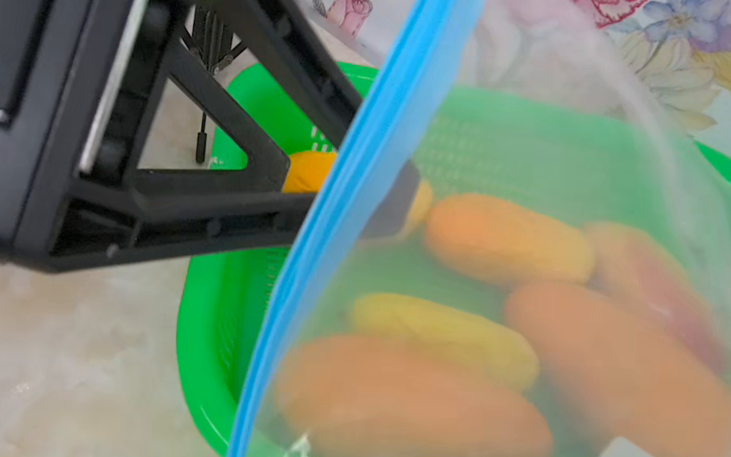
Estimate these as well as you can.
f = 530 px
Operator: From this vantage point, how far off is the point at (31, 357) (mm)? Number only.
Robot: 272
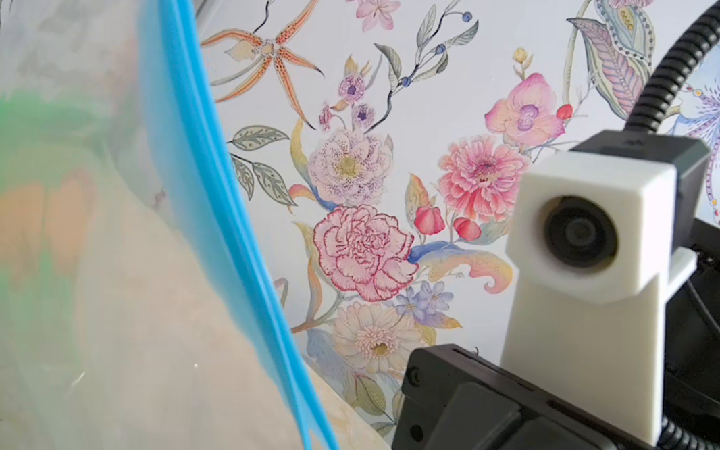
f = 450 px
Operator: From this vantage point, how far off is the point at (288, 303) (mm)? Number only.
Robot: 714
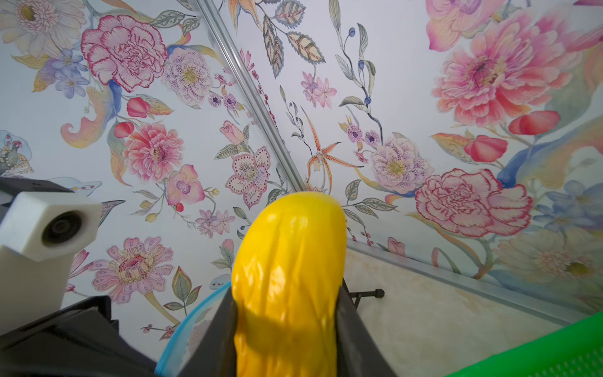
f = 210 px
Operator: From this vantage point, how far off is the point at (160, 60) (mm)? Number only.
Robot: 517
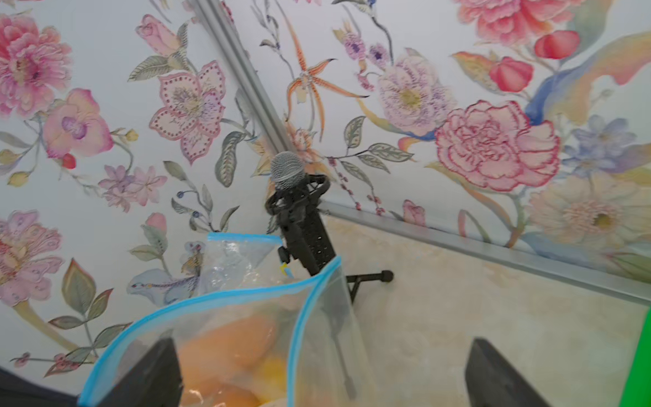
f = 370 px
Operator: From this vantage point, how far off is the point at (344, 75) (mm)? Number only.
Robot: 564
